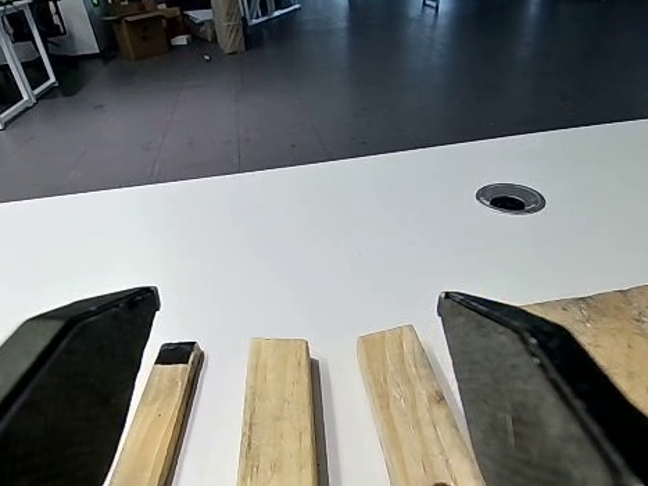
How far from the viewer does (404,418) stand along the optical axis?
0.639 ft

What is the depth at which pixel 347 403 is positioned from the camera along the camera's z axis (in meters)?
0.227

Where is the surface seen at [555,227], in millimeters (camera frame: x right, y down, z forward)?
(190, -12, 355)

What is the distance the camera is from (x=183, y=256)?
354 mm

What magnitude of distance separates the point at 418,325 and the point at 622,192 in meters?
0.259

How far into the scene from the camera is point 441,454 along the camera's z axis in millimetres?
179

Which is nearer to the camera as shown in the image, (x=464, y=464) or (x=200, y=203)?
(x=464, y=464)

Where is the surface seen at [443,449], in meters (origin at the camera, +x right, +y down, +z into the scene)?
(0.053, 0.092, 0.181)

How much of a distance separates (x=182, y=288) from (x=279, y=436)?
0.167 m

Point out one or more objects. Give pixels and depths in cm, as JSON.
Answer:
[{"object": "short black-tipped crossbar", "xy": [143, 470], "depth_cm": 18.8}]

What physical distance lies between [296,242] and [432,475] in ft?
0.734

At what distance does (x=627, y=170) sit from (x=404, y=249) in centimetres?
25.4

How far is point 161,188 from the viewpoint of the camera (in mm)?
457

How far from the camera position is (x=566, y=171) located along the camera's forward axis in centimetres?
43.0

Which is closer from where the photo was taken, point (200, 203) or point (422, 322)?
point (422, 322)

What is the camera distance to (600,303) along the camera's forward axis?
244 mm

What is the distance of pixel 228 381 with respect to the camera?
0.800ft

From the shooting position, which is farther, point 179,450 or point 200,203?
point 200,203
